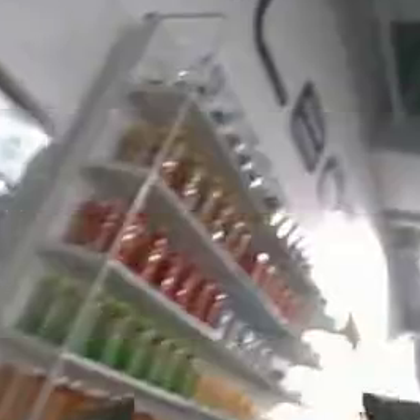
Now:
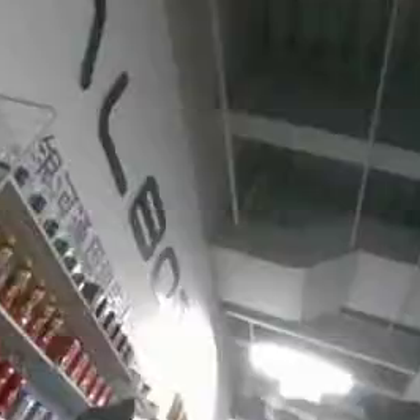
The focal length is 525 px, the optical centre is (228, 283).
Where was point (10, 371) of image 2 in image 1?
[211, 287]
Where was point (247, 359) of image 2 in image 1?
[417, 268]
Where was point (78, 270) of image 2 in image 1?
[259, 183]
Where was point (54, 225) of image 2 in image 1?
[234, 139]
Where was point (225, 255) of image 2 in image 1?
[387, 158]
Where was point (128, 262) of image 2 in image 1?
[294, 177]
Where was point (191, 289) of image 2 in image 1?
[356, 200]
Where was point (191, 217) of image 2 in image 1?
[352, 121]
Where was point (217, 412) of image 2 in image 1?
[389, 326]
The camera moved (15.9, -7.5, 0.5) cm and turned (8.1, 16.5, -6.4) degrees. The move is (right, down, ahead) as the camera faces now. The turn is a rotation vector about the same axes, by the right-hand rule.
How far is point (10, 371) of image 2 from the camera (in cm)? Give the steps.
Match in image 1: (211, 287)
Lens distortion: small
With the camera's turn undone = (211, 287) rotated by (-8.1, -16.5, 6.4) degrees = (48, 353)
Disparity in x = 48 - 10 = 38 px
Pixels from centre = 48 - 228 = -180 px
Depth = (focal length * move right - pixels from centre * move ahead) / disparity = (525 * 15.9 - (-180) * 0.5) / 38 = (8347.5 - (-90)) / 38 = 8437.5 / 38 = 222.0 cm
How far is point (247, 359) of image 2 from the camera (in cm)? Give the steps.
Match in image 1: (417, 268)
Lens distortion: small
With the camera's turn undone = (417, 268) rotated by (-8.1, -16.5, 6.4) degrees = (256, 354)
Disparity in x = 256 - 247 = 9 px, too small to triangulate
Depth ≈ 787.3 cm
